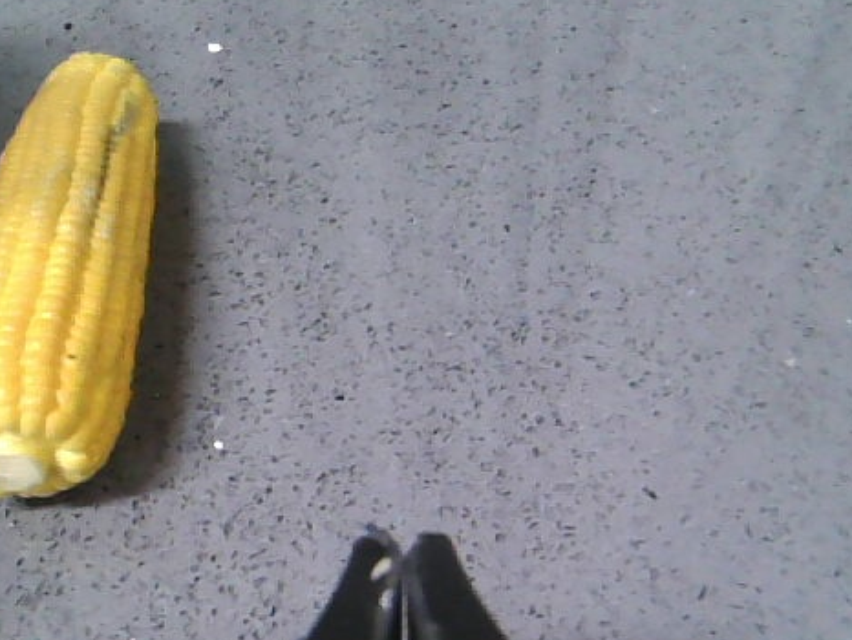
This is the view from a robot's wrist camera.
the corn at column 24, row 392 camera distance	21 centimeters
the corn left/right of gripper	left
